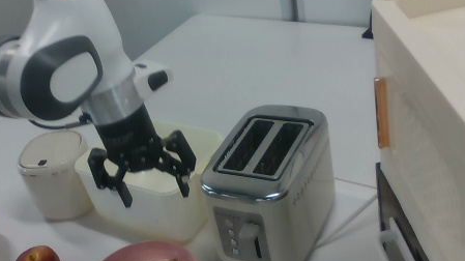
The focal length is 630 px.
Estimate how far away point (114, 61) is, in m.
0.786
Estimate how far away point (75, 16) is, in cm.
73.5
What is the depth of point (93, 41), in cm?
75.6
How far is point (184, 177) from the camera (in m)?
0.900
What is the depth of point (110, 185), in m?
0.927
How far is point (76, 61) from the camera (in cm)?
71.8
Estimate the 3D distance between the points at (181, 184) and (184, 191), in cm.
1.2
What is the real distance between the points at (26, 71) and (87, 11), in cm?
10.9
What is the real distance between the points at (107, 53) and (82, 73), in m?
0.058
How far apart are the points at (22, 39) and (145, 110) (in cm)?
20.2
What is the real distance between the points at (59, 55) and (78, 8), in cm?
6.7
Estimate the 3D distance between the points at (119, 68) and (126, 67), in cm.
1.3
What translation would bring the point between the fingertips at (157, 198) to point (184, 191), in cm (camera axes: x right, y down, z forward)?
4.0, -1.4, -3.0
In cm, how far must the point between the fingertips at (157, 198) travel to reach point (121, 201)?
5.5
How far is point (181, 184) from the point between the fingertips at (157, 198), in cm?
5.5
